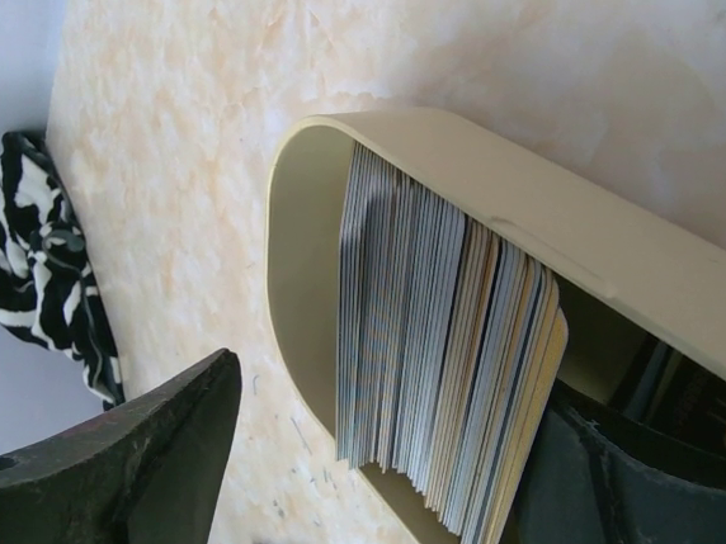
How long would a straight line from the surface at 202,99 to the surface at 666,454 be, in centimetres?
28.1
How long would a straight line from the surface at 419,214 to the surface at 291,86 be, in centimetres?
12.3
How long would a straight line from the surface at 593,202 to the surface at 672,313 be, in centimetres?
3.9
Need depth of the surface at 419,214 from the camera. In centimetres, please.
12.4
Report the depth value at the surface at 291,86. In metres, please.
0.222
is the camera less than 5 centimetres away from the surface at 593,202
No.
